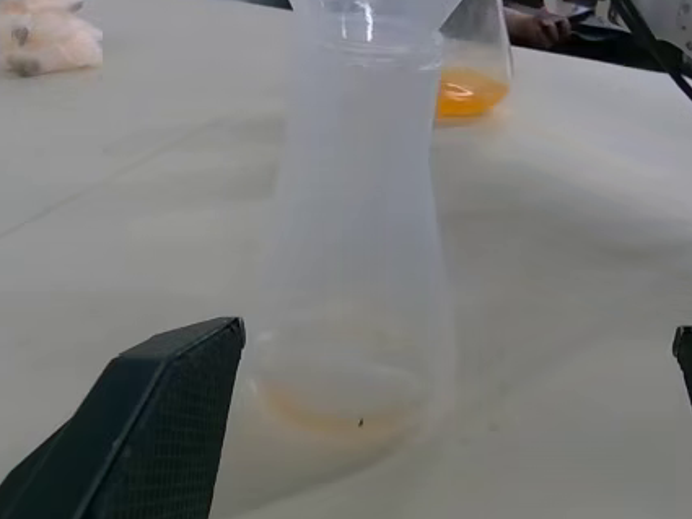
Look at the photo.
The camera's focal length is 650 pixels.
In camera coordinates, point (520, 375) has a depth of 26 centimetres.
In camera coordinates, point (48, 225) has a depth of 35 centimetres.
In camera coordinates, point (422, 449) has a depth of 22 centimetres.
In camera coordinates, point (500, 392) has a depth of 25 centimetres.
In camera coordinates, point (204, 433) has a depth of 8 centimetres.
